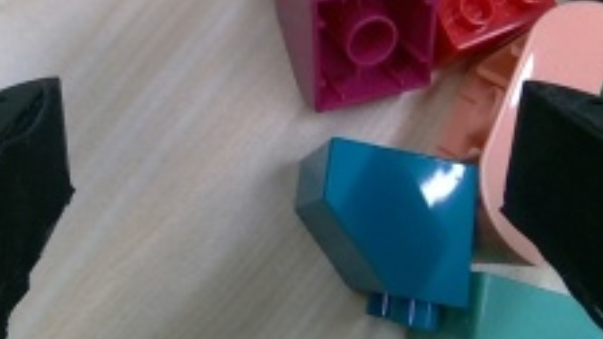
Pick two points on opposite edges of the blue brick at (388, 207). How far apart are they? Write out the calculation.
Real size: about 2.9 cm
Edges: (372, 292), (399, 152)
Apparent size = sqrt((399 - 372)^2 + (292 - 152)^2) = 143 px
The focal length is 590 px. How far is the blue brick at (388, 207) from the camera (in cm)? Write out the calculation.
Distance = focal length * real size / apparent size = 590 * 2.9 / 143 = 12.0 cm
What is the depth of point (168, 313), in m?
0.139
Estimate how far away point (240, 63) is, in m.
0.157
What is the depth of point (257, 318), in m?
0.140
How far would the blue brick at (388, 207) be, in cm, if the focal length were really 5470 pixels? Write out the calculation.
Distance = focal length * real size / apparent size = 5470 * 2.9 / 143 = 110.9 cm
